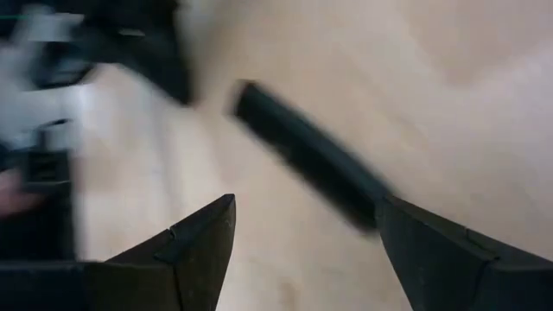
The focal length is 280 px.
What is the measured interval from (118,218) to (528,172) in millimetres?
336

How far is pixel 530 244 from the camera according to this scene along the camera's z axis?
0.104m

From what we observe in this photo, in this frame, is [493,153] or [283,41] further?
[283,41]

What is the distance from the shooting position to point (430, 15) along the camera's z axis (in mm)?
134

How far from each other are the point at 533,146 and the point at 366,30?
0.093 metres

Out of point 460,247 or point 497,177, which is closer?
point 460,247

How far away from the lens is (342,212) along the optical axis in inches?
5.84

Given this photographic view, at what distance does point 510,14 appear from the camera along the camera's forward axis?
115 millimetres

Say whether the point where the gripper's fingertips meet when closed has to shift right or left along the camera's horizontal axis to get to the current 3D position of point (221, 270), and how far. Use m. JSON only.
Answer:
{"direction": "left", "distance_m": 0.028}

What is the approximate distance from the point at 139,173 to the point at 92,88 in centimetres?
19.9

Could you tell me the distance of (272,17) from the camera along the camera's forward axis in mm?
197

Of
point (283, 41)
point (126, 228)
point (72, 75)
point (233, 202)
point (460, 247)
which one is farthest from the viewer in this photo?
point (126, 228)

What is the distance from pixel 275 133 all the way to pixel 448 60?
0.099 metres

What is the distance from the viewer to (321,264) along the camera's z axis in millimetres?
154

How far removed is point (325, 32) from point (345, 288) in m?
0.144

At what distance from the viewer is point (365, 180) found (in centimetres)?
14.1

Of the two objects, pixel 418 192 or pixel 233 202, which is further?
pixel 418 192

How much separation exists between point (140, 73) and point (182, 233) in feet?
0.581

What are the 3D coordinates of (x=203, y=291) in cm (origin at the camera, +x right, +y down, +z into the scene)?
(-2.0, 3.6, 7.5)

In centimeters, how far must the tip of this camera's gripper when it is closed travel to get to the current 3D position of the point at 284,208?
6.6

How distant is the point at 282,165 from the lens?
0.178 m

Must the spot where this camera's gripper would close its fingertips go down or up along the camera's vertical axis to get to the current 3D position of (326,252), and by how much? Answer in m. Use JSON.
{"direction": "down", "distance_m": 0.033}

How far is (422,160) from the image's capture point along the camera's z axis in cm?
13.0

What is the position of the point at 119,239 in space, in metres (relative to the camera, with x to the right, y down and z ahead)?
(-0.167, 0.086, 0.298)

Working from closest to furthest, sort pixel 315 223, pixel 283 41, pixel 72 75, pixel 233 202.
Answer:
pixel 233 202 < pixel 315 223 < pixel 283 41 < pixel 72 75

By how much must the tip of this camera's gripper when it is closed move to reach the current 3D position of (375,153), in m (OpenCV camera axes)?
(0.039, -0.021, 0.034)

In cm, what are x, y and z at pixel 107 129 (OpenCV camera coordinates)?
(-20.8, -3.6, 34.5)
